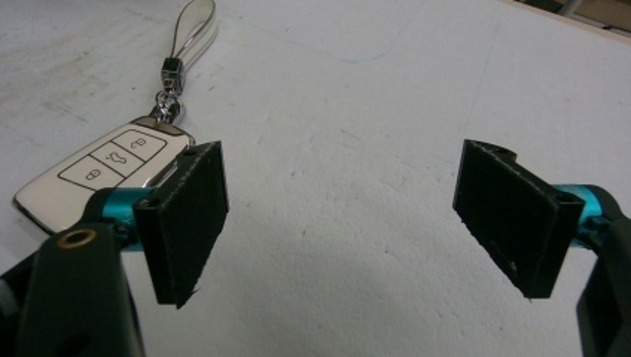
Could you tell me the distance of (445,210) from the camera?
160 mm

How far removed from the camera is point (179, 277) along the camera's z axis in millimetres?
75

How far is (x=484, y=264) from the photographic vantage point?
0.145m

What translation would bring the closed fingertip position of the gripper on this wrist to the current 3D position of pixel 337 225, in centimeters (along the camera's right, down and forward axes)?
(0.1, 1.5, 3.6)

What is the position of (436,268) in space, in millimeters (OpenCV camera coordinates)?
(53, 40, 141)

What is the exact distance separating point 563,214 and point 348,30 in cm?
22.5

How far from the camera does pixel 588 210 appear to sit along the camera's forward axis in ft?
0.244

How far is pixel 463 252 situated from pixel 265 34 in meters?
0.196

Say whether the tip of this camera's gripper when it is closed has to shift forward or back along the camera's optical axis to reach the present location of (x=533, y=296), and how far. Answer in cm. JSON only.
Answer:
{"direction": "back", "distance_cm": 3.4}

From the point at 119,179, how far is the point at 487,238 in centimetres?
13.5

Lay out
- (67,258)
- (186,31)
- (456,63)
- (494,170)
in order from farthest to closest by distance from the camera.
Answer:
(456,63)
(186,31)
(494,170)
(67,258)

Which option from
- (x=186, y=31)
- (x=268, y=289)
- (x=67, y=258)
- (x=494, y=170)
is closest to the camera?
(x=67, y=258)

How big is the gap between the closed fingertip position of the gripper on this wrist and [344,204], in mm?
44

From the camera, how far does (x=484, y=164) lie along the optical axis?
9.4 cm

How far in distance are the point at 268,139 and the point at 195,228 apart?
9.7cm

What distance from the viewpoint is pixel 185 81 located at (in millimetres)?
194

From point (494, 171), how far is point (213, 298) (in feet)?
0.349

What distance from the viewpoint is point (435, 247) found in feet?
0.482

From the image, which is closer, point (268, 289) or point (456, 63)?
point (268, 289)

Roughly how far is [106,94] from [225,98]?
0.066 meters

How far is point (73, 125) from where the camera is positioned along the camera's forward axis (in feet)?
0.547

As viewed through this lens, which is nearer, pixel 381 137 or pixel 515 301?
pixel 515 301

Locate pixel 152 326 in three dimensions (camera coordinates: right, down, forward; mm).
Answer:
(-58, 53, 115)

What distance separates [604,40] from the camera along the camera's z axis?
11.56 inches

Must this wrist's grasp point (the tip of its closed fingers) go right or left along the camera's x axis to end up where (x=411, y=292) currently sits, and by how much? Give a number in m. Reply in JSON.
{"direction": "right", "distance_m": 0.031}

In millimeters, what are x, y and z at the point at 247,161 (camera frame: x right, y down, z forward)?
(-34, -8, 165)

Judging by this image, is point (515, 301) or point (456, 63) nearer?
point (515, 301)
